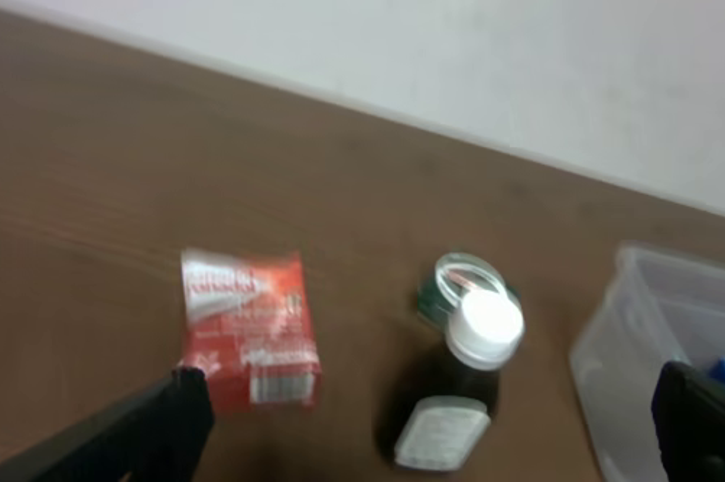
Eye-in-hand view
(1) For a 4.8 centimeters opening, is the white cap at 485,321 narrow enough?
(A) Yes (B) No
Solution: (A) Yes
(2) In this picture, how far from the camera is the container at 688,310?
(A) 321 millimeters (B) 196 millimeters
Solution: (A) 321 millimeters
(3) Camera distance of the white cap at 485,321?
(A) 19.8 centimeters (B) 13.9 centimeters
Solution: (A) 19.8 centimeters
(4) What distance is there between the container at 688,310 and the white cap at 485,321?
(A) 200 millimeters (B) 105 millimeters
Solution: (A) 200 millimeters
